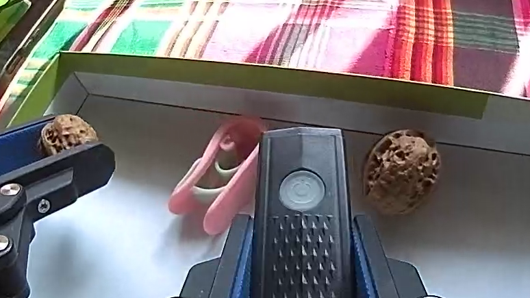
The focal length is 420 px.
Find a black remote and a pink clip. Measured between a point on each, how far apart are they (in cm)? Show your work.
Black remote: at (302, 266), depth ~ 10.4 cm
Pink clip: at (218, 183), depth ~ 16.1 cm
Gap in the image plane ~ 3.4 cm
Depth gap = 16.1 - 10.4 = 5.7 cm
Distance = sqrt(gap in the image plane**2 + depth gap**2) = sqrt(3.4**2 + 5.7**2) = 6.6 cm
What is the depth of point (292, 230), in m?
0.111
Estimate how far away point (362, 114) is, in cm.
16.6
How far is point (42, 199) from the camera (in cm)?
11.7
